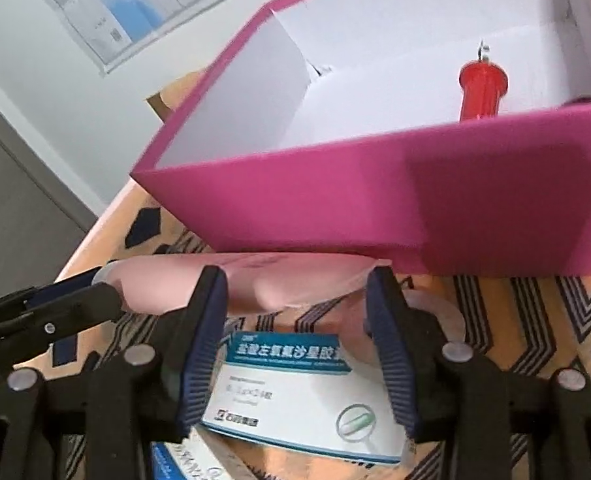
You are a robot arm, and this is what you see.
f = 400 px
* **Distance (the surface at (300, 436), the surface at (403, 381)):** 4.6 inches
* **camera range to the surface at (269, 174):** 7.3 inches
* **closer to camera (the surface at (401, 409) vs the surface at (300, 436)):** the surface at (401, 409)
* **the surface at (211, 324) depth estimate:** 3.9 inches
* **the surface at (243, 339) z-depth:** 9.2 inches
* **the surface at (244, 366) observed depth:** 8.7 inches
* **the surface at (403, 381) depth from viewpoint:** 3.2 inches
